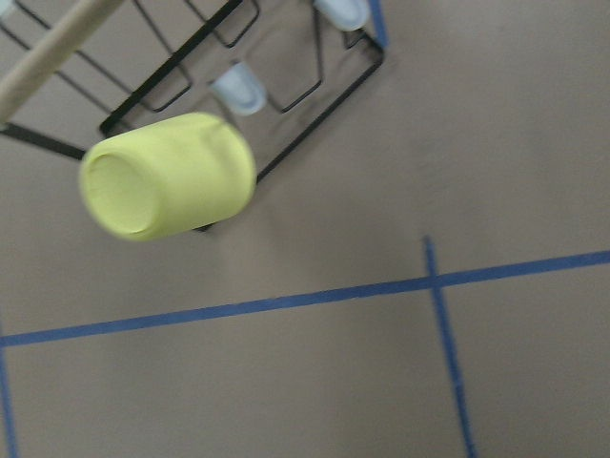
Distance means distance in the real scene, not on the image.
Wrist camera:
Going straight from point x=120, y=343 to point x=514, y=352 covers 326 millimeters.
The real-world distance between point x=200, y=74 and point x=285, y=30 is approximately 85 millimeters.
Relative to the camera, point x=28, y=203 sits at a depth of 400 millimeters.
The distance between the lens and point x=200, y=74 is 395 millimeters.
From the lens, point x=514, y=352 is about 350 millimeters away.
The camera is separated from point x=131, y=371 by 379 millimeters.
